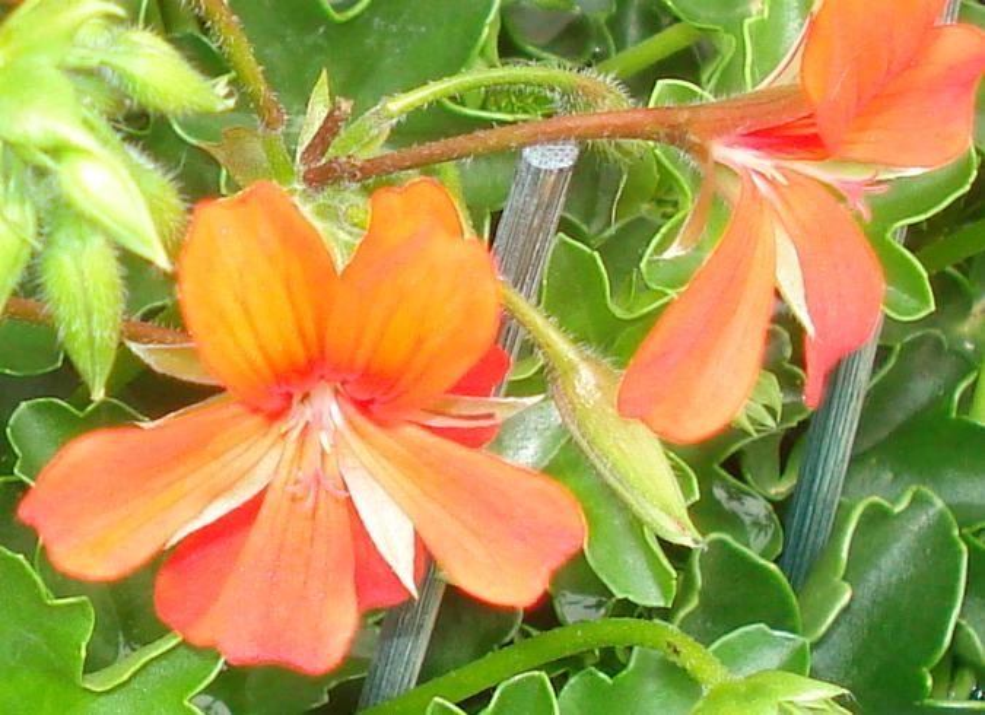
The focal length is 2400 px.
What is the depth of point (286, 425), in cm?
19.0
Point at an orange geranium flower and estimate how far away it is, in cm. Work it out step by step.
Location: (317, 438)
Edges: (85, 578), (492, 280)
Size in pixels = √((492 − 85)² + (578 − 280)²) = 504 px
Actual size ≈ 3.8 cm
Depth = focal length × actual size / size in pixels = 2400 × 3.8 / 504 = 18.1 cm
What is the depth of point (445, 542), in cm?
18.5
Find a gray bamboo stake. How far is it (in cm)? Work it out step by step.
Location: (526, 277)
Edges: (381, 702), (556, 146)
Size in pixels = √((556 − 381)² + (702 − 146)²) = 583 px
Actual size ≈ 5.2 cm
Depth = focal length × actual size / size in pixels = 2400 × 5.2 / 583 = 21.4 cm
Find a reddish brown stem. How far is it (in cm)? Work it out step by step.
Location: (588, 126)
Edges: (308, 169), (803, 104)
Size in pixels = √((803 − 308)² + (169 − 104)²) = 499 px
Actual size ≈ 4.1 cm
Depth = focal length × actual size / size in pixels = 2400 × 4.1 / 499 = 19.7 cm
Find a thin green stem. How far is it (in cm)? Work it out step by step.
Location: (507, 79)
Edges: (381, 105), (615, 88)
Size in pixels = √((615 − 381)² + (105 − 88)²) = 235 px
Actual size ≈ 2.0 cm
Depth = focal length × actual size / size in pixels = 2400 × 2.0 / 235 = 20.4 cm
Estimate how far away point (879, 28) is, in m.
0.178
